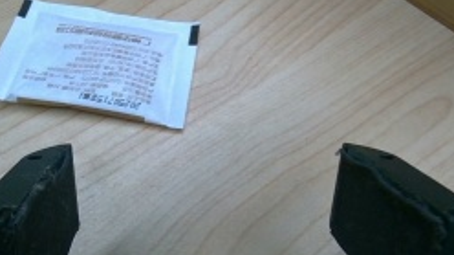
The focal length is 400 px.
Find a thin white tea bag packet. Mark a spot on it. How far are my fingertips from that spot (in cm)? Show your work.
Where the fingertips would meet: at (215, 204), depth ≈ 11.2 cm
Thin white tea bag packet: at (88, 57), depth ≈ 14.2 cm
Forward = object depth - fingertip depth = 14.2 - 11.2 = 3.0 cm
Right of the fingertips ≈ -4.3 cm
Down from the fingertips ≈ -5.1 cm
Straight-line distance = sqrt(forward^2 + right^2 + down^2) = sqrt(3.0^2 + (-4.3)^2 + (-5.1)^2) = 7.3 cm
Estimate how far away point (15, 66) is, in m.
0.139
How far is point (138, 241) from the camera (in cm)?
11.3
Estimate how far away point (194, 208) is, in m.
0.119
